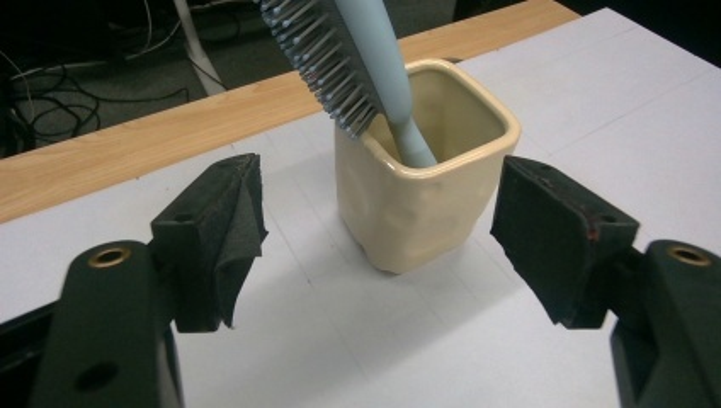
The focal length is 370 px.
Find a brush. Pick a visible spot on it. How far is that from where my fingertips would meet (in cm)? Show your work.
Where the fingertips would meet: pixel (377, 188), depth: about 10.8 cm
Brush: pixel (334, 34), depth: about 13.6 cm
Forward = object depth - fingertip depth = 13.6 - 10.8 = 2.8 cm
Right of the fingertips: about -1.5 cm
Down from the fingertips: about -5.8 cm
Total distance = sqrt(forward^2 + right^2 + down^2) = sqrt(2.8^2 + (-1.5)^2 + (-5.8)^2) = 6.6 cm
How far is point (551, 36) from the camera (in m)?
0.448
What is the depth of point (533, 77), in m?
0.399
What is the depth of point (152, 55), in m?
1.549
